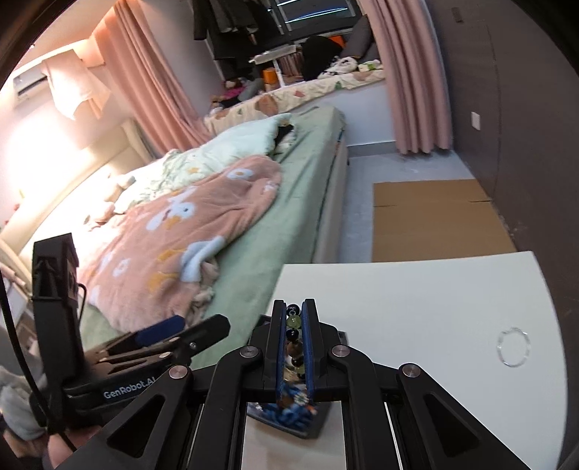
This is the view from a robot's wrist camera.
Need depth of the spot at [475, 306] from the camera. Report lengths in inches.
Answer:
The camera is separated from the spot at [475, 306] by 8.3 in.
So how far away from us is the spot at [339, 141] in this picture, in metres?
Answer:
The camera is separated from the spot at [339, 141] by 1.241 m.
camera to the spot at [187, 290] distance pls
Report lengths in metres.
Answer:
The spot at [187, 290] lies at roughly 0.376 m from the camera.
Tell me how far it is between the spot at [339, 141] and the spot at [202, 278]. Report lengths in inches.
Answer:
The spot at [339, 141] and the spot at [202, 278] are 44.7 in apart.
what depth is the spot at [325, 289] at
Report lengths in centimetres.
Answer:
The range from the camera to the spot at [325, 289] is 32.5 cm.
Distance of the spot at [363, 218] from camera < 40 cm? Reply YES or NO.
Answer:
NO
